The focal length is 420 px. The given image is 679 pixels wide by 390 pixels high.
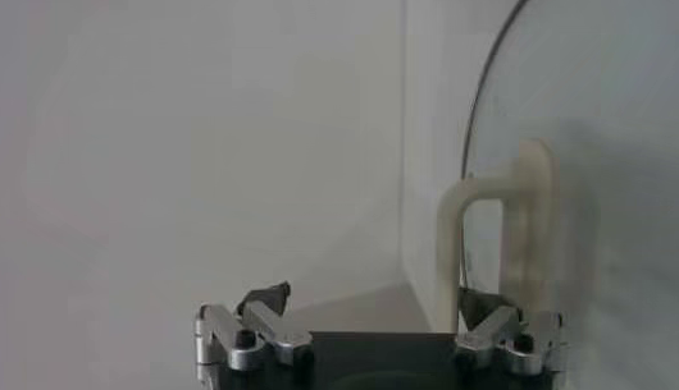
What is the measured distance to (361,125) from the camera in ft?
1.70

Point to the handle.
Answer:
(509, 241)

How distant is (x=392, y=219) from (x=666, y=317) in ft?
1.32

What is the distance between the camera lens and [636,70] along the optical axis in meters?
0.17

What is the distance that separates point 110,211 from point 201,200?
11.3cm

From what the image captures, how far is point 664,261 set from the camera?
0.533ft

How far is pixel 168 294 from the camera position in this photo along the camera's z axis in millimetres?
583

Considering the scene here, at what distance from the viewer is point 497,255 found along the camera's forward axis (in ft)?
1.00

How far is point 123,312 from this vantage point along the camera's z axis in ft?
1.93

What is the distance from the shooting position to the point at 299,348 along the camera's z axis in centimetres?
14.9

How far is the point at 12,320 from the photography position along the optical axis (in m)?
0.58

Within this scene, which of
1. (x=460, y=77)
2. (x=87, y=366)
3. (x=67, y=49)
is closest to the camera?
(x=460, y=77)

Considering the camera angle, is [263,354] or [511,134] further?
[511,134]

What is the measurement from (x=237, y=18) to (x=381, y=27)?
0.524ft

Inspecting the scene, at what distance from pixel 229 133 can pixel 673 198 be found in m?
0.45

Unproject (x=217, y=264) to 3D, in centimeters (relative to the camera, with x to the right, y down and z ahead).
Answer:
(-16.3, 9.2, 57.1)

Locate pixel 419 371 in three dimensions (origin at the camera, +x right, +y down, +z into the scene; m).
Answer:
(0.028, 0.062, 0.147)

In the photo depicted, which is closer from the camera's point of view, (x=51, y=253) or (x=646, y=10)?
(x=646, y=10)
